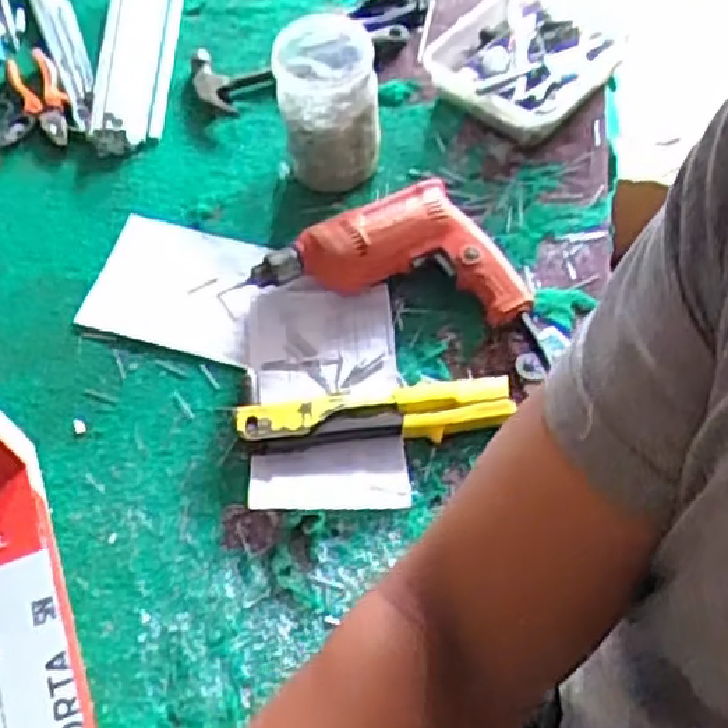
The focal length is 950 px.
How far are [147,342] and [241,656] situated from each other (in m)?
0.33

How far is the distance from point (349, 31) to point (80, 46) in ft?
1.19

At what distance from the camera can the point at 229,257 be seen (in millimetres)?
975

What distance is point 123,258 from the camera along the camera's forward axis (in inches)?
39.04

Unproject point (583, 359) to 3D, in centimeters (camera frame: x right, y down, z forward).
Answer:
(7.2, -0.2, 31.1)

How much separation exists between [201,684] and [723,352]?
23.54 inches

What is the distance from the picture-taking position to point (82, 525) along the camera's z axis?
0.83 meters

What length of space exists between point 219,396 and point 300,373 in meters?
0.08

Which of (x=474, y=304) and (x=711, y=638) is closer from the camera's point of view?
(x=711, y=638)

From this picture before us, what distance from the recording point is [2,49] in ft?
3.78

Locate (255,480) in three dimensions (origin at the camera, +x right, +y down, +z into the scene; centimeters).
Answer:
(-9.5, 10.2, 82.6)

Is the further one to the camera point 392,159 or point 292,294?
point 392,159

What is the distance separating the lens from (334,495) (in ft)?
2.71

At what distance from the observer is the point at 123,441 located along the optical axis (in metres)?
0.88

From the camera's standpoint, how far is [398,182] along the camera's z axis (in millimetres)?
1038

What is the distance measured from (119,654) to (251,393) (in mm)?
262

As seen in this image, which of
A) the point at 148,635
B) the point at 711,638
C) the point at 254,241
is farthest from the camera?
the point at 254,241

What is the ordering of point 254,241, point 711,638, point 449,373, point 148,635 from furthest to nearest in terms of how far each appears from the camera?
point 254,241, point 449,373, point 148,635, point 711,638

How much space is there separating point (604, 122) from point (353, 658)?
88.6 cm

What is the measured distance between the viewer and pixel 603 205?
1.00 metres

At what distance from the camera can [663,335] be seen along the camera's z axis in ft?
0.95

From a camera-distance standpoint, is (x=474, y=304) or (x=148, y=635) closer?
(x=148, y=635)

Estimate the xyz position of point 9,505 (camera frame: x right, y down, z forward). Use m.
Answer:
(-0.301, 0.120, 0.795)
